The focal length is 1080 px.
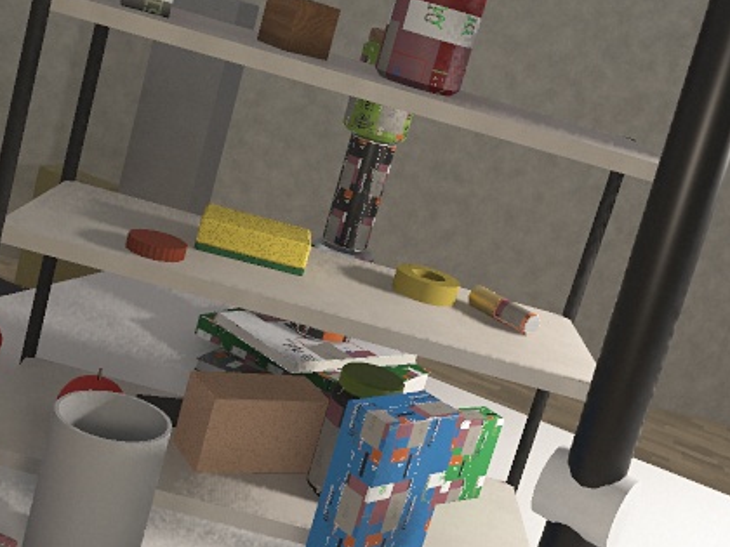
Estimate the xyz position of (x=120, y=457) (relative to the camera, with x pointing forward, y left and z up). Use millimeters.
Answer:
(745, 167, -126)

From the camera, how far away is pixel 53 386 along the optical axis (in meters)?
1.033

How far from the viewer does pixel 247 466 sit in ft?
3.181

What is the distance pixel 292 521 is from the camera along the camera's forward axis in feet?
2.991

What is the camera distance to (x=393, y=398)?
2.544 feet

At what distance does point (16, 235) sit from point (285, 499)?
0.319 metres

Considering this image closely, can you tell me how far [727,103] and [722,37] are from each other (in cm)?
4.0

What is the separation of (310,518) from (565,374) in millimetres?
248

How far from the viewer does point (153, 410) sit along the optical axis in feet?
2.660

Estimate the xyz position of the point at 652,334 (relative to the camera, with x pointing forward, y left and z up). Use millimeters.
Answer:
(706, -187, -40)

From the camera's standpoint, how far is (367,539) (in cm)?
75.5

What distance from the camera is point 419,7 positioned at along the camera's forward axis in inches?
33.53

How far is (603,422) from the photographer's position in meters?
0.731

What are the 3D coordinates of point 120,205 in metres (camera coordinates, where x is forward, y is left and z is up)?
(1.001, 0.225, 0.063)

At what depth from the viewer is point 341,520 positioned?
0.753 metres
